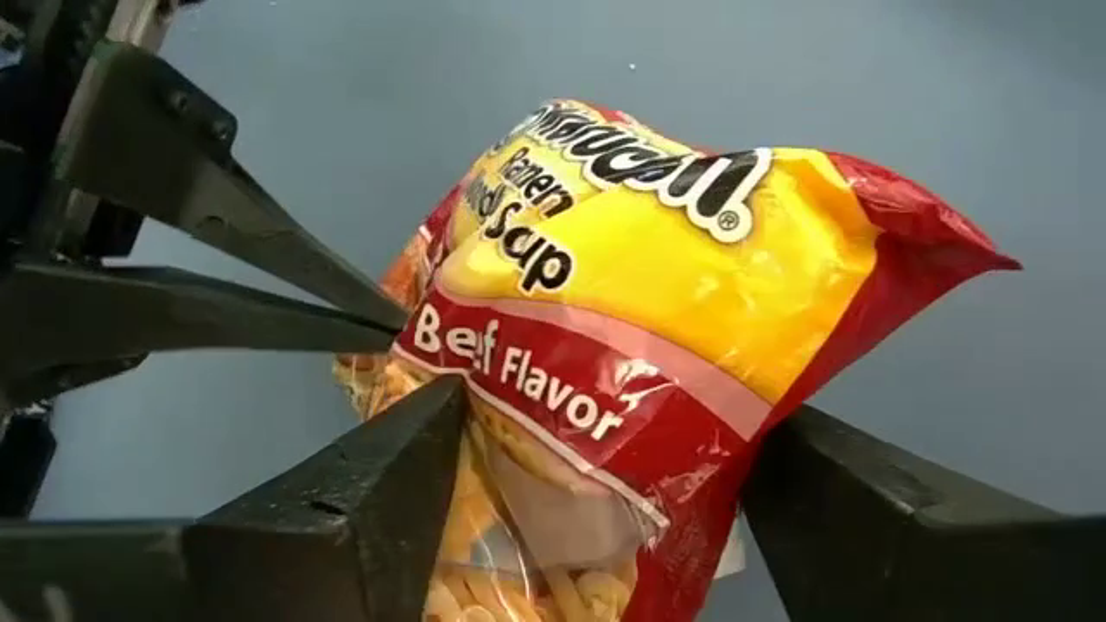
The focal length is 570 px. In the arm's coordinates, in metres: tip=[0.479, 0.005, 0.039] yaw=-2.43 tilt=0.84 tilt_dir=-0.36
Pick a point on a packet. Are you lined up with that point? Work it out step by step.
Packet: pixel (693, 296)
Going straight down, the gripper lands at: (603, 406)
Gap right in the picture ≈ 0.024 m
Gap up in the picture ≈ 0.010 m
Picture right, in the arm's axes = (cos(yaw), sin(yaw)) = (cos(-2.43), sin(-2.43)) = (-0.757, -0.653)
Picture up, in the arm's axes = (-sin(yaw), cos(yaw)) = (0.653, -0.757)
Move = gap right × picture right + gap up × picture up = 0.024 × (-0.757, -0.653) + 0.010 × (0.653, -0.757) = (-0.012, -0.023) m
New position = tip + move = (0.479, 0.005) + (-0.012, -0.023) = (0.467, -0.018) m
Distance to move = √((-0.012)² + (-0.023)²) = 0.026 m
Lined up (within 0.02 m)? 0.026 ≥ 0.02, so no
